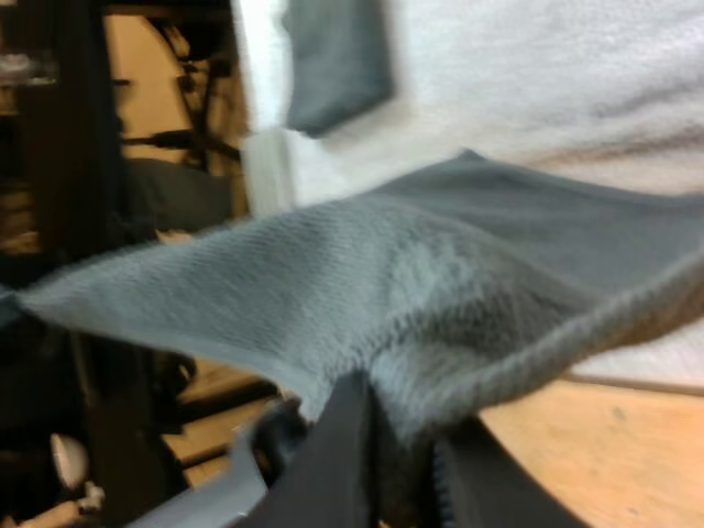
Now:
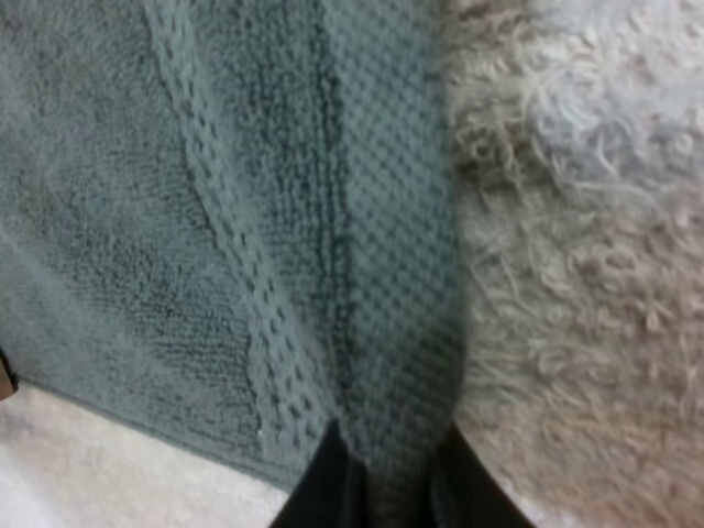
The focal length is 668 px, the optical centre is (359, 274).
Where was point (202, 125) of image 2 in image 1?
out of view
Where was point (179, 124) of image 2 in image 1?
out of view
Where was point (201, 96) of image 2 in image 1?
out of view
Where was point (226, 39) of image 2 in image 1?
out of view
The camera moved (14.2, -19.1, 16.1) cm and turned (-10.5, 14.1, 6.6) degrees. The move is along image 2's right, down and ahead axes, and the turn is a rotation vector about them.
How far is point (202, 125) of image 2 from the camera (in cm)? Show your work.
Same point in image 1: out of view, so can't triangulate
Depth ≈ 13.7 cm
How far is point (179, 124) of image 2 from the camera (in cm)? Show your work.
Same point in image 1: out of view, so can't triangulate
Depth ≈ 14.3 cm
